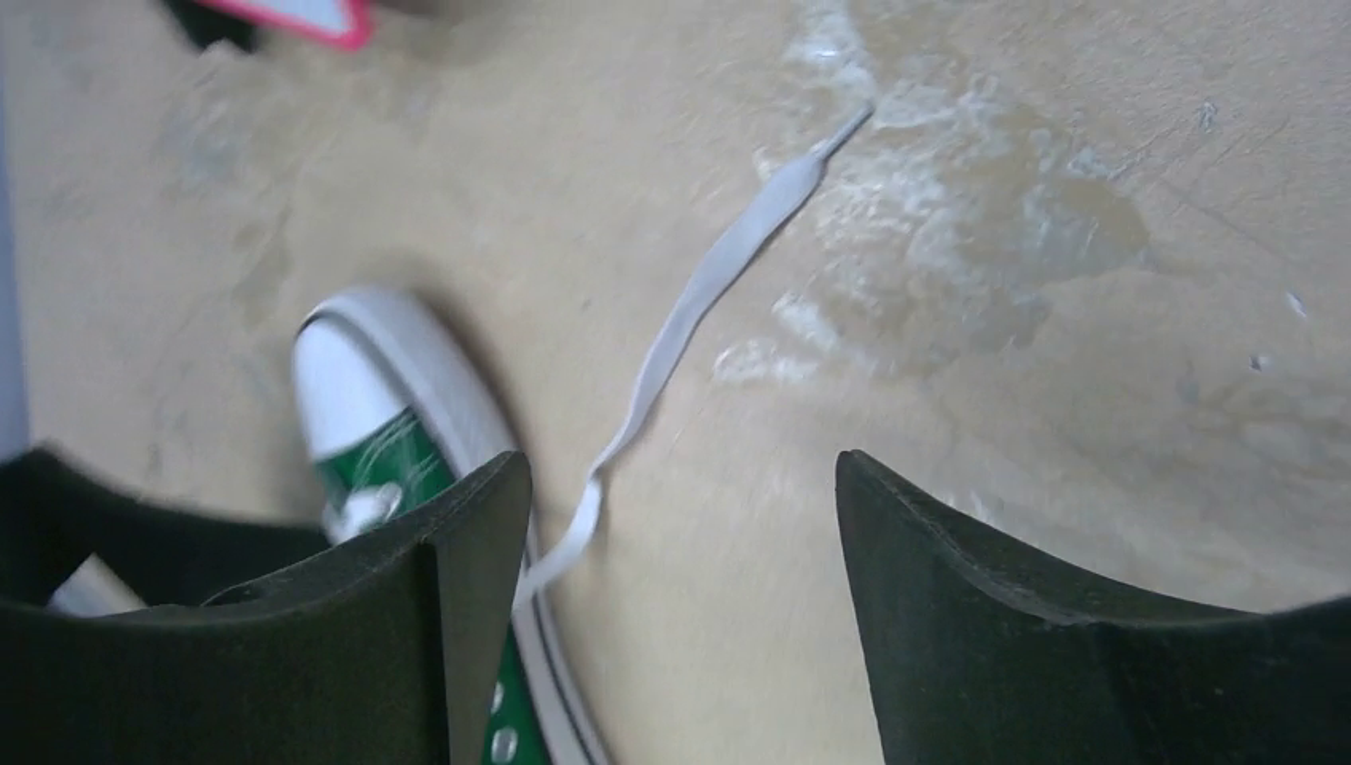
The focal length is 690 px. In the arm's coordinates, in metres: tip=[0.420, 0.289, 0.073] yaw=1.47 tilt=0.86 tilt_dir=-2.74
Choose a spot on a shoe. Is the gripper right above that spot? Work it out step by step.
Shoe: at (400, 418)
Spot straight below the gripper: (788, 413)
Offset right in the picture ~ -0.129 m
Offset up in the picture ~ -0.009 m
Picture right, in the arm's axes = (cos(yaw), sin(yaw)) = (cos(1.47), sin(1.47)) = (0.101, 0.995)
Picture up, in the arm's axes = (-sin(yaw), cos(yaw)) = (-0.995, 0.101)
Move = offset right * picture right + offset up * picture up = -0.129 * (0.101, 0.995) + (-0.009) * (-0.995, 0.101) = (-0.004, -0.129) m
New position = tip + move = (0.420, 0.289) + (-0.004, -0.129) = (0.416, 0.160) m
Length of the move = sqrt((-0.004)**2 + (-0.129)**2) = 0.129 m
Lined up (within 0.02 m)? 0.129 >= 0.02, so no
